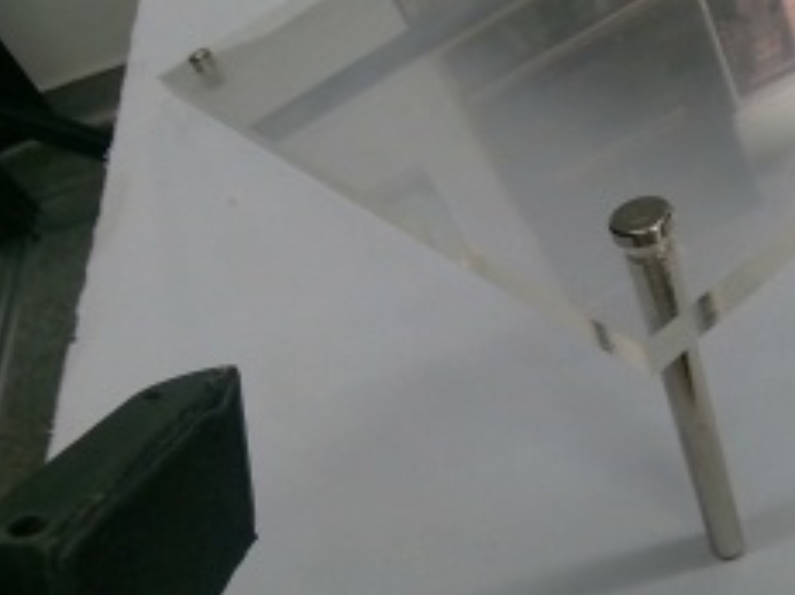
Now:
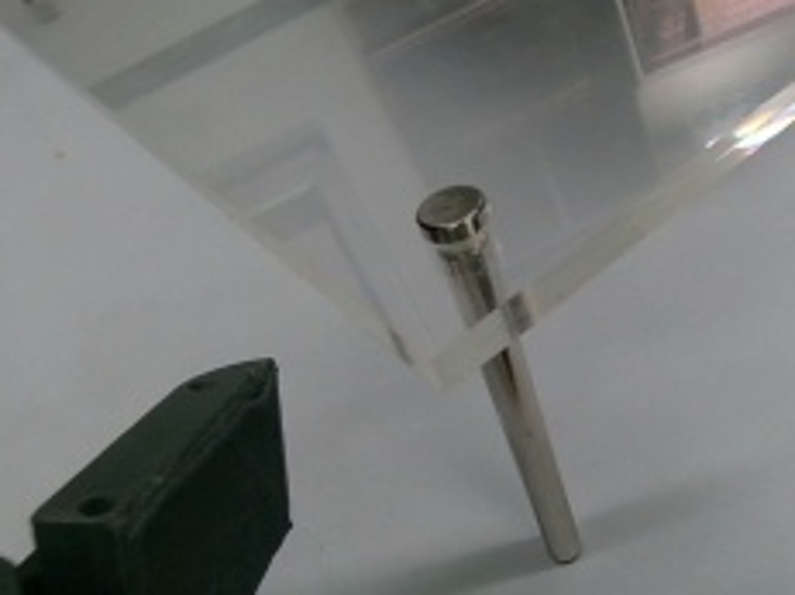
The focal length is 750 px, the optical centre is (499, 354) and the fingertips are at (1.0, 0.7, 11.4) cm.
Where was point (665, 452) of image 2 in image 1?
out of view
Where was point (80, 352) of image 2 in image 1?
[264, 373]
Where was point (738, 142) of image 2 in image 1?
out of view
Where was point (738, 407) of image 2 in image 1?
out of view
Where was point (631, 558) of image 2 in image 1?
[794, 556]
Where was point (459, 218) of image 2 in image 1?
[648, 225]
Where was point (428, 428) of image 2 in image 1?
[589, 432]
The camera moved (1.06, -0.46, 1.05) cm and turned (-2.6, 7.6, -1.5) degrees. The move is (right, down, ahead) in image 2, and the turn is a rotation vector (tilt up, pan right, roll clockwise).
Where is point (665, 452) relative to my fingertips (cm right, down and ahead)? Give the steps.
Same point in image 1: out of view, so can't triangulate
Depth by eye: about 13.7 cm
Right of the camera = (x - centre x) * depth / focal length = (665 - 499) * 13.7 / 750 = 3.0 cm
Down from the camera = (y - centre y) * depth / focal length = (452 - 354) * 13.7 / 750 = 1.8 cm
From the fingertips = (right, down, depth) - fingertips = (3.0, 1.8, 13.7) - (1.0, 0.7, 11.4) = (2.0, 1.1, 2.3) cm
Between the fingers? no
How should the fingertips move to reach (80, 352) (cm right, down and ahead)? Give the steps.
Same point in image 1: (264, 373)
Lens distortion: small
Without the rotation = (264, 373) rotated by (2.6, -7.6, 1.5) degrees = (149, 331)
Parallax in x = 149 - 80 = 69 px
Pixels from centre = 149 - 499 = -350 px
Depth = (focal length * move right - pixels from centre * move ahead) / parallax = (750 * 1.06 - (-350) * 1.05) / 69 = (795 - (-367.5)) / 69 = 1162.5 / 69 = 16.8 cm
Right of the camera = (x - centre x) * depth / focal length = (80 - 499) * 16.8 / 750 = -9.4 cm
Down from the camera = (y - centre y) * depth / focal length = (352 - 354) * 16.8 / 750 = 0.0 cm
From the fingertips = (right, down, depth) - fingertips = (-9.4, 0.0, 16.8) - (1.0, 0.7, 11.4) = (-10.4, -0.7, 5.4) cm
Between the fingers? no
